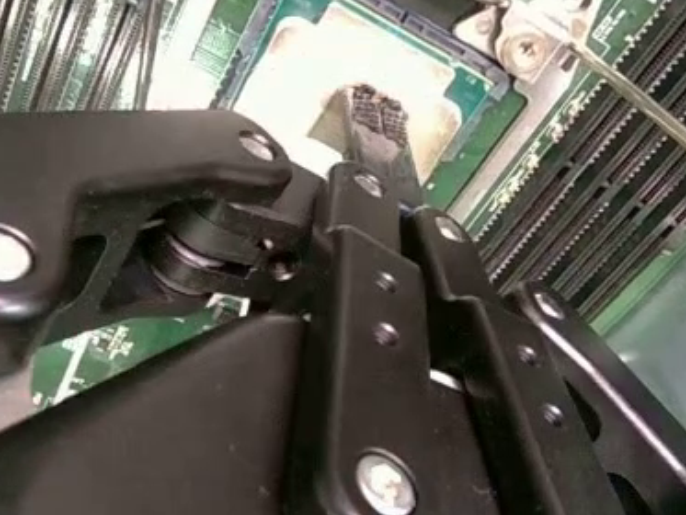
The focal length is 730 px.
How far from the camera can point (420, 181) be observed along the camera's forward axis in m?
0.16

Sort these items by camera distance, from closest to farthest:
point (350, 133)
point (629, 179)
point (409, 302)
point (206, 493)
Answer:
point (206, 493) → point (409, 302) → point (350, 133) → point (629, 179)

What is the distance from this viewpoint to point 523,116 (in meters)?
0.16

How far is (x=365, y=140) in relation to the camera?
14.7 cm

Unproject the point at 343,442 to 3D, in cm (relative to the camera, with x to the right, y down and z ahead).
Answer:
(0.0, 1.8, 7.0)

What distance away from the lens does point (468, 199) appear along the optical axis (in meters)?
0.17

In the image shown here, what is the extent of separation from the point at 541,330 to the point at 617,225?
0.06 m

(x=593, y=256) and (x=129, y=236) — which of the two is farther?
(x=593, y=256)

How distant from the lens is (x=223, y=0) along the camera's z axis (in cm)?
14.3

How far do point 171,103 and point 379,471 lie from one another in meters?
0.11

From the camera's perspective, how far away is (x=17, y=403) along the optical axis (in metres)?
0.07

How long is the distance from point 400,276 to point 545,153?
0.243 feet

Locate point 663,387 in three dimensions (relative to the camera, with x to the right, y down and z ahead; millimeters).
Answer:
(75, 30, 172)

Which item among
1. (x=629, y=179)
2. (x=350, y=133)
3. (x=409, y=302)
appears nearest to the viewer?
(x=409, y=302)

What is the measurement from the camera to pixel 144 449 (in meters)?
0.07

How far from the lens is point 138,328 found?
0.19 metres

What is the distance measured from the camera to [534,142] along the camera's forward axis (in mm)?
162

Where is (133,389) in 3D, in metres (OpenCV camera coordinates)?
(-0.021, 0.013, 0.072)

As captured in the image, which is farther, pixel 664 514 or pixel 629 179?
pixel 629 179

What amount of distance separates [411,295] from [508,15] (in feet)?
0.22

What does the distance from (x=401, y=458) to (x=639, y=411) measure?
0.190 feet
